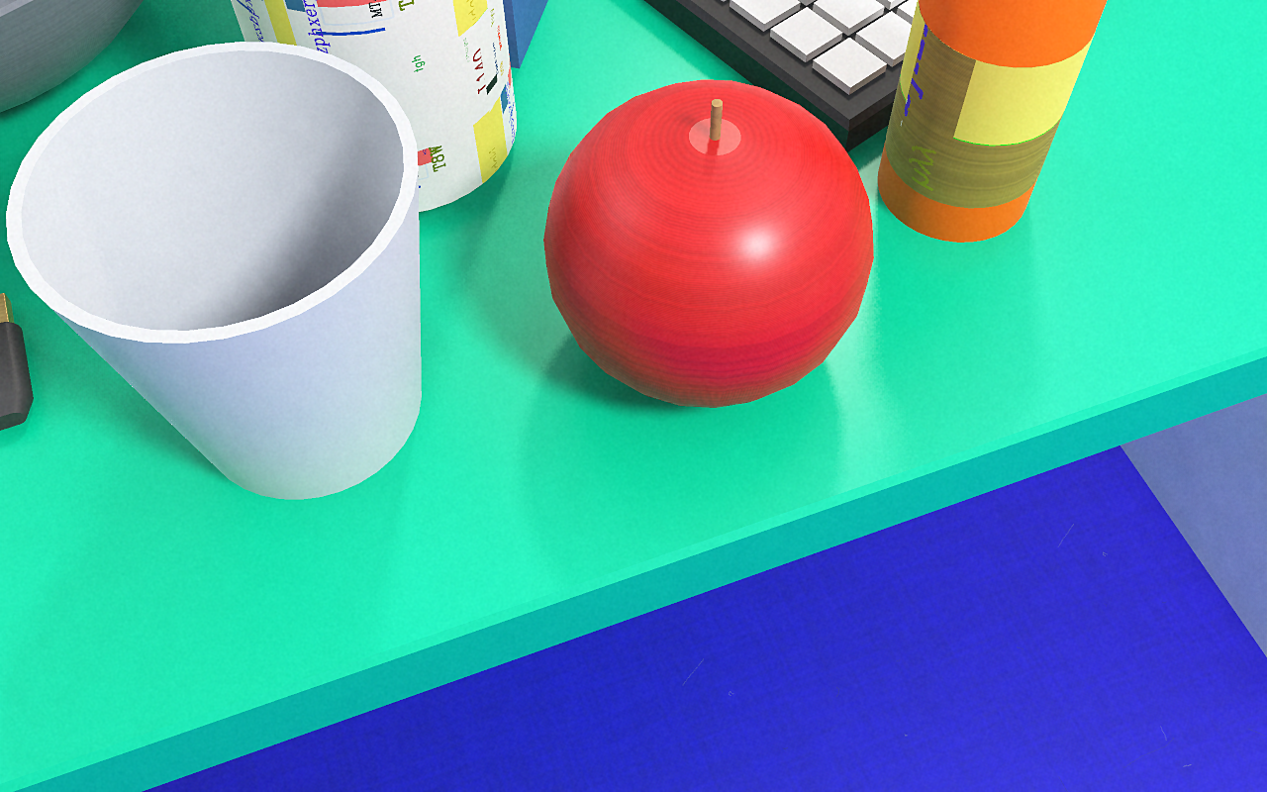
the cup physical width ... 0.103 m.
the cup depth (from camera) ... 0.312 m.
